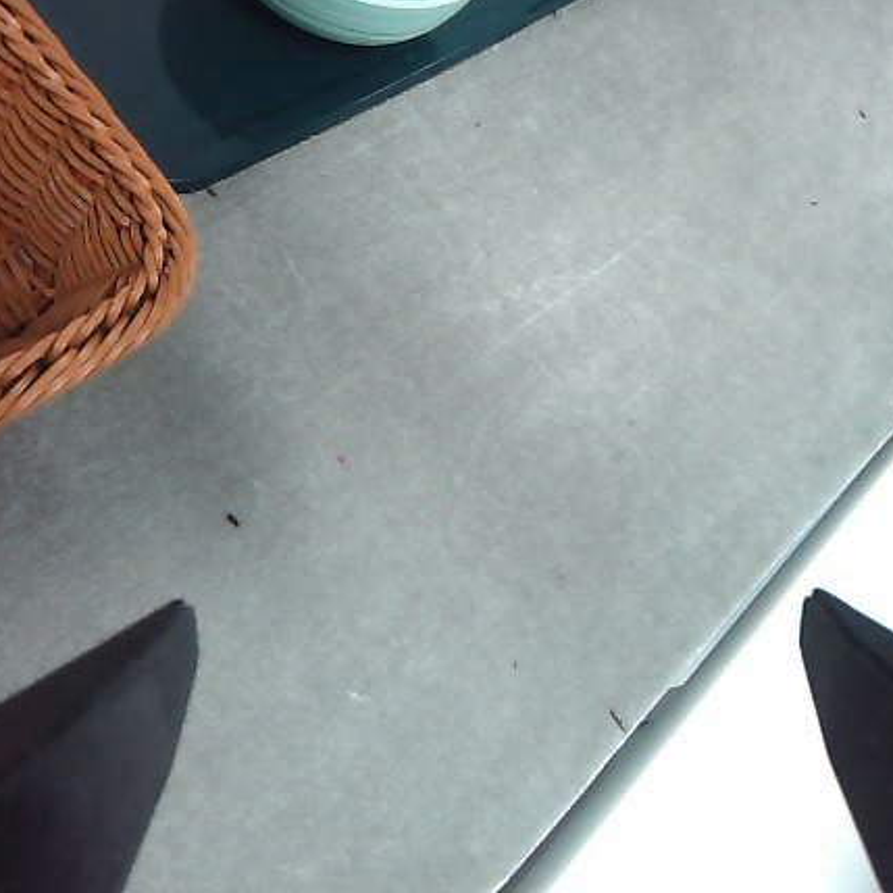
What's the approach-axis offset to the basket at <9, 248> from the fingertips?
20.1cm.
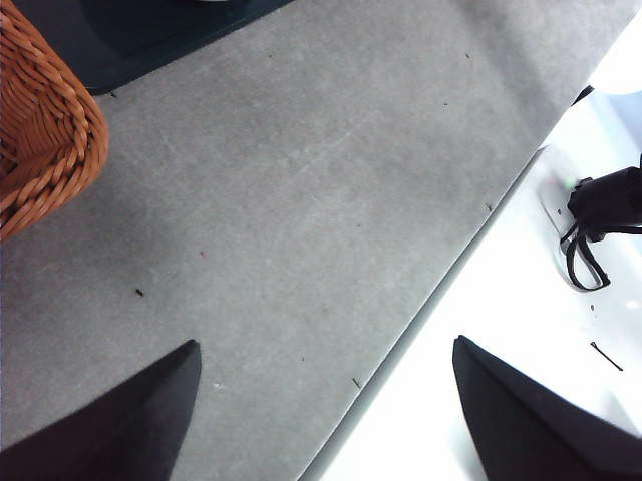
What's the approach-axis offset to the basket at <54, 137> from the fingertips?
11.6cm.
